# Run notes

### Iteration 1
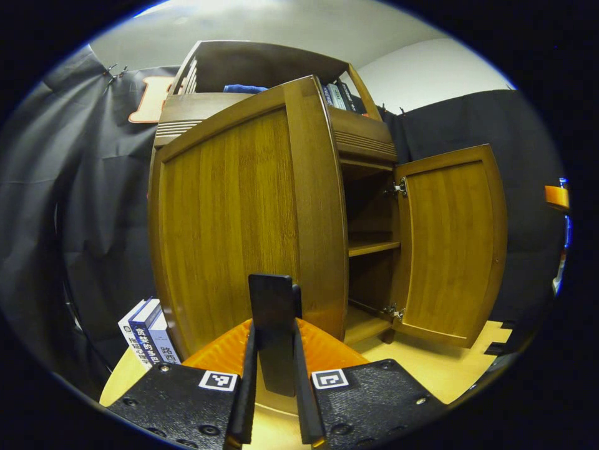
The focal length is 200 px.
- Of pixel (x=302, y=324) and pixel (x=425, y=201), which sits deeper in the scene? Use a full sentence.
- In terms of distance to the camera, between pixel (x=302, y=324) and pixel (x=425, y=201) the larger belongs to pixel (x=425, y=201).

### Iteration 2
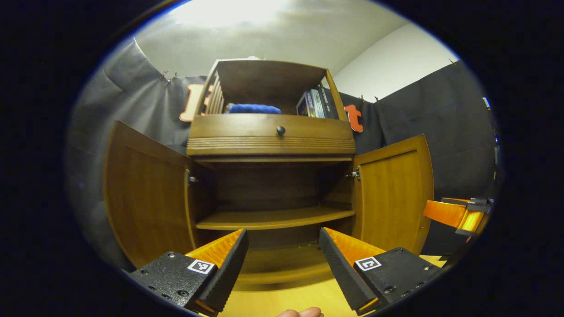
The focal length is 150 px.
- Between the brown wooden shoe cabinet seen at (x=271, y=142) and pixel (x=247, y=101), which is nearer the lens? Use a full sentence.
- Looking at pixel (x=247, y=101) and the brown wooden shoe cabinet seen at (x=271, y=142), the camera sits closer to the brown wooden shoe cabinet seen at (x=271, y=142).
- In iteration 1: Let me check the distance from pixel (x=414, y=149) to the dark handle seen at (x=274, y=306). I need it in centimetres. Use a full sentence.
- Measured point to point, pixel (x=414, y=149) and the dark handle seen at (x=274, y=306) are 138.4 cm apart.
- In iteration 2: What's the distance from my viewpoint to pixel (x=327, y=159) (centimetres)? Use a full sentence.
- Looking through the camera, pixel (x=327, y=159) is about 44.4 cm away.
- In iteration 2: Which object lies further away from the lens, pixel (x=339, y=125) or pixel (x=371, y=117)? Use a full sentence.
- Comparing pixel (x=371, y=117) and pixel (x=339, y=125), the more distant object is pixel (x=371, y=117).
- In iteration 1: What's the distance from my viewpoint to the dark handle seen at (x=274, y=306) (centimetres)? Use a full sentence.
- From the lens, the dark handle seen at (x=274, y=306) is about 10.9 cm away.
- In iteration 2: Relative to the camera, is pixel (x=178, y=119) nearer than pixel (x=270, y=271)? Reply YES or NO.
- NO
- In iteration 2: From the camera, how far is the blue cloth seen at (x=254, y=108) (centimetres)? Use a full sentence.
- Measured from the camera, the blue cloth seen at (x=254, y=108) is 45.8 cm away.
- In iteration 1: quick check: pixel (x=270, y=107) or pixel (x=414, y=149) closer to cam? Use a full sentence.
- Comparing pixel (x=270, y=107) with pixel (x=414, y=149), the nearer to the camera is pixel (x=270, y=107).
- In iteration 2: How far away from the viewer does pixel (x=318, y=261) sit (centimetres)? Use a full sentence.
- The depth of pixel (x=318, y=261) is 48.5 cm.
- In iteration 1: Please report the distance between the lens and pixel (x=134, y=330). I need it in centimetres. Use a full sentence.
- From the lens, pixel (x=134, y=330) is about 21.8 cm away.
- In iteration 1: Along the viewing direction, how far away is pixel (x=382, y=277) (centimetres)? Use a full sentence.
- The distance from the camera to pixel (x=382, y=277) is 53.9 cm.
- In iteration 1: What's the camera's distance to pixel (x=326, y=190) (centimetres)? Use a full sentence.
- The depth at pixel (x=326, y=190) is 12.9 cm.
